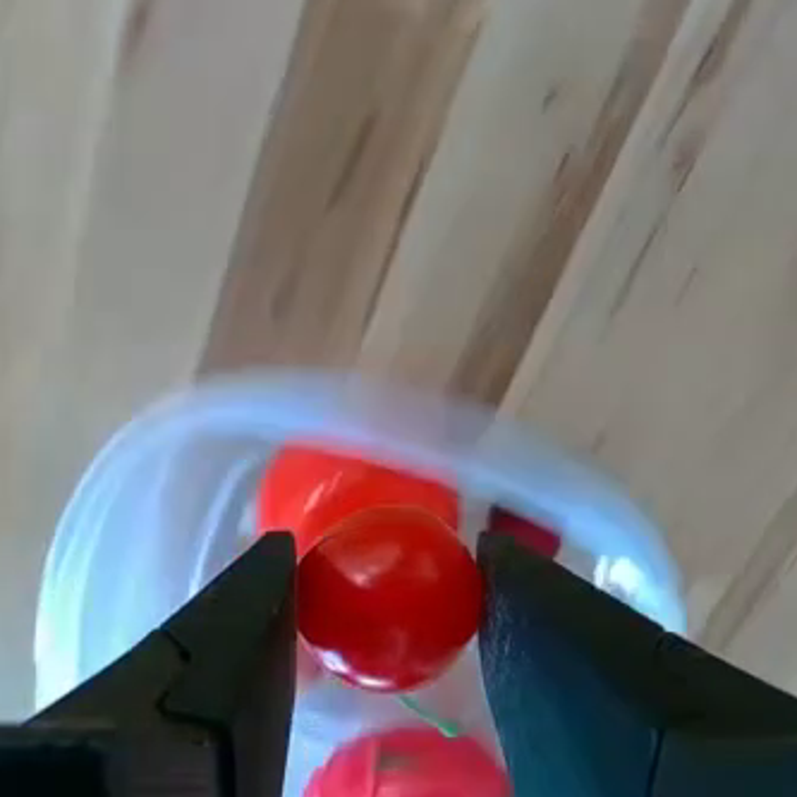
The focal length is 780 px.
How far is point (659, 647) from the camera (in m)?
0.072
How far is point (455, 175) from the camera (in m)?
0.200
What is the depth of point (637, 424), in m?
0.220
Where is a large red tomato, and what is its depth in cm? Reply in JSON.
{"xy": [388, 582], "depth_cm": 9.8}
